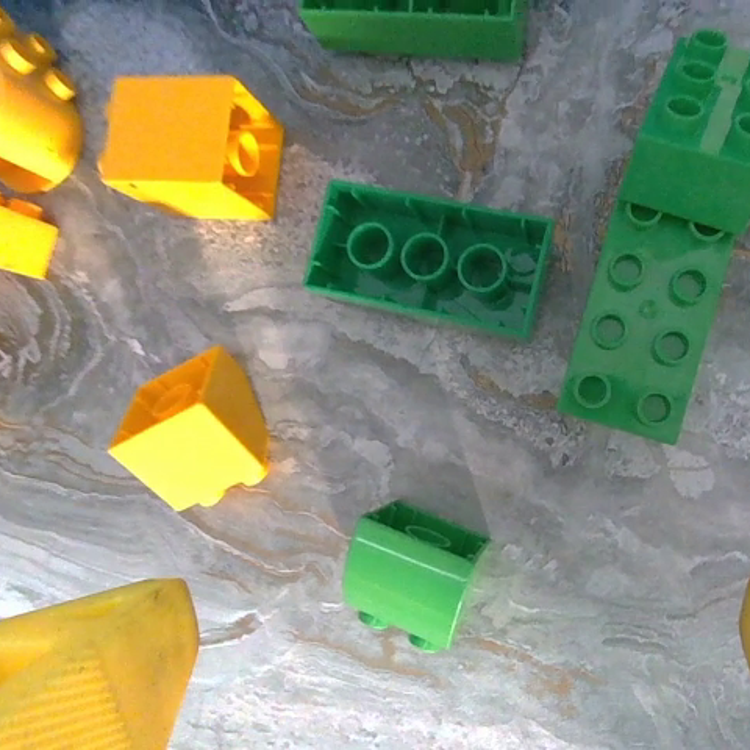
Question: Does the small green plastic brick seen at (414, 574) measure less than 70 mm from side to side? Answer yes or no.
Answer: yes

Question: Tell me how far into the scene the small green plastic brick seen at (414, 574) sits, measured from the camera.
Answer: around 15.0 cm

